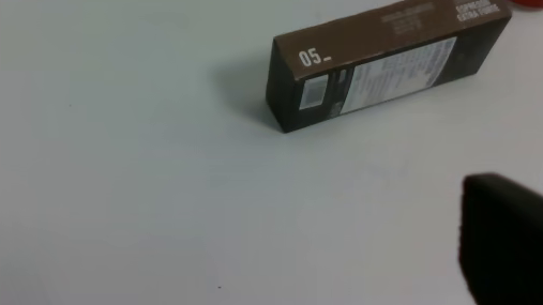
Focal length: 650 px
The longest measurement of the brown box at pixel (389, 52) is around 15.9 centimetres.
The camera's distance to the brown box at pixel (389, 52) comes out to 38.7 centimetres.
